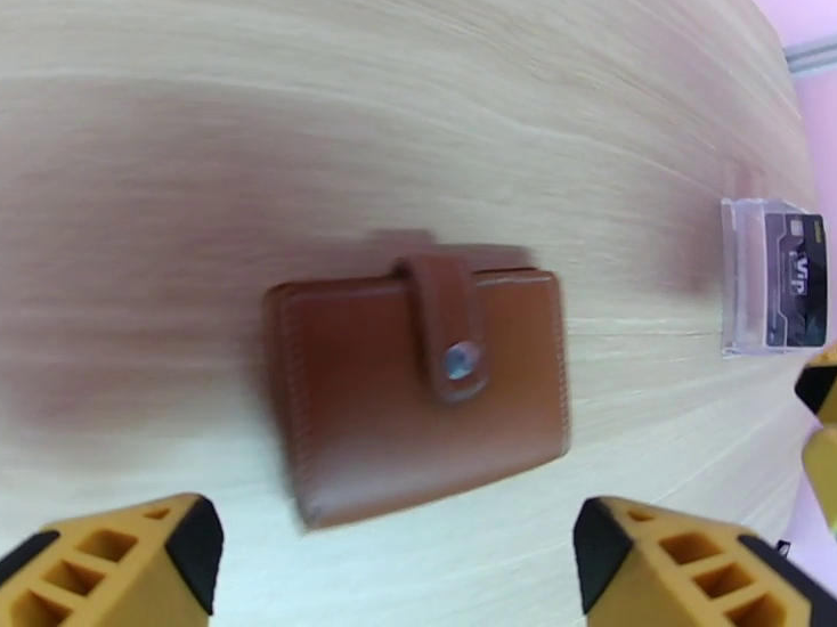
Question: If a printed copy of the photo were rotated by 180 degrees twice, where would the black credit card seen at (795, 235) be, right or left?
(A) right
(B) left
Answer: A

Question: To move the black credit card seen at (795, 235) farther from the middle of the picture, which way would it have to go, left or right?
(A) left
(B) right
Answer: B

